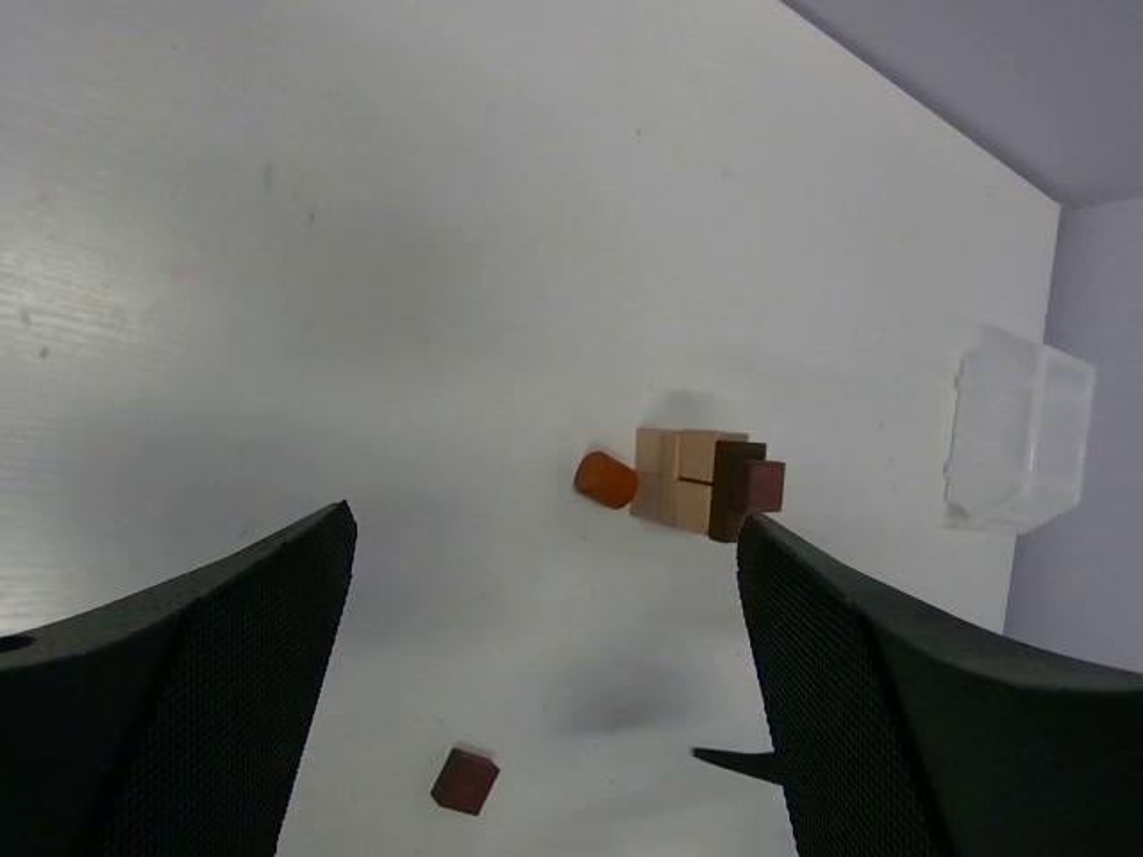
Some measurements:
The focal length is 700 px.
Q1. What depth would a depth sensor at the camera report for the loose dark block located at (463,782)?
A: 41.1 centimeters B: 19.8 centimeters
A1. A: 41.1 centimeters

Q2. i need the depth for the orange-brown block located at (604,479)
A: 43.5 centimeters B: 61.4 centimeters
A2. A: 43.5 centimeters

Q3. For a two-finger grasp, how wide is the orange-brown block located at (604,479)?
A: 8.4 centimeters B: 5.8 centimeters C: 4.0 centimeters D: 12.2 centimeters
A3. C: 4.0 centimeters

Q4. Compute the depth of the tower located at (688,479) in camera coordinates.
A: 21.8 centimeters B: 10.9 centimeters C: 43.7 centimeters
A4. C: 43.7 centimeters

